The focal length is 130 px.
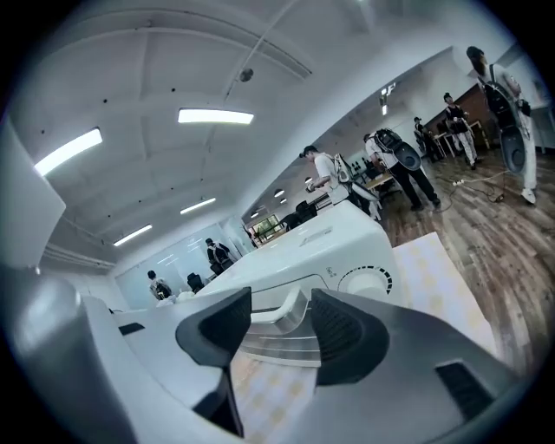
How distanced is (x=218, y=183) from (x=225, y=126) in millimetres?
2600

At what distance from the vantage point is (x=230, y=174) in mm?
4836

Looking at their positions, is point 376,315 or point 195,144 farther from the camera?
point 195,144

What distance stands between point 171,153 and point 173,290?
4.290m

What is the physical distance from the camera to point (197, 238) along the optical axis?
179.35 inches

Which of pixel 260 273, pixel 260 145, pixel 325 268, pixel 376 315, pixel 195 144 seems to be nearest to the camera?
pixel 376 315

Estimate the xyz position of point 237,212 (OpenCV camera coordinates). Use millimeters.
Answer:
(-1916, -518, 5548)

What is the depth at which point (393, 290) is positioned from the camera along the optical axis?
0.310ft

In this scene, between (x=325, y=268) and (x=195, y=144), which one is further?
(x=195, y=144)

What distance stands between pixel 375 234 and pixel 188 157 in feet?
14.349

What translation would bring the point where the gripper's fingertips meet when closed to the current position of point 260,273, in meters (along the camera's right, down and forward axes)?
(-0.018, 0.009, 0.050)

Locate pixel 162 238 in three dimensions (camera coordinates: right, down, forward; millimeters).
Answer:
(-4310, 516, 3806)

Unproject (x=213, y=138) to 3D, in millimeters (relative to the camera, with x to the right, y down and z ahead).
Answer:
(-1820, -2318, 2953)

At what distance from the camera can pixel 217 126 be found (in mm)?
2653

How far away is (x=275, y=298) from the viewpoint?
0.483 feet

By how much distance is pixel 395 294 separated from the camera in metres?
0.095

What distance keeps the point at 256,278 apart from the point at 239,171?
498.5cm

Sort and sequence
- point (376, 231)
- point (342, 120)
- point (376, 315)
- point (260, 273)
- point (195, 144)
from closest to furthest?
point (376, 315) < point (376, 231) < point (260, 273) < point (342, 120) < point (195, 144)

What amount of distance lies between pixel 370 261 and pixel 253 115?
9.441ft

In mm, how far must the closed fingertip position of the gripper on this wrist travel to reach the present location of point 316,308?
40

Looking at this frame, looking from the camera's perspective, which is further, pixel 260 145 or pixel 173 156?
pixel 260 145

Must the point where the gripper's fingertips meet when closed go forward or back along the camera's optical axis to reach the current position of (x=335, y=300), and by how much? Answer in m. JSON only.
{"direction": "back", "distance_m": 0.036}

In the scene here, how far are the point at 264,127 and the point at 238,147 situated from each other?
3.692ft

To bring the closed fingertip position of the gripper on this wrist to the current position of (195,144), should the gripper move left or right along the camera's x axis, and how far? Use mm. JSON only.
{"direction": "left", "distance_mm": 2242}

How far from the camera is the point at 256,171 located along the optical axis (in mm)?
4102

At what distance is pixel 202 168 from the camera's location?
376.4 centimetres

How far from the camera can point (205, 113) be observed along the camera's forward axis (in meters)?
1.419
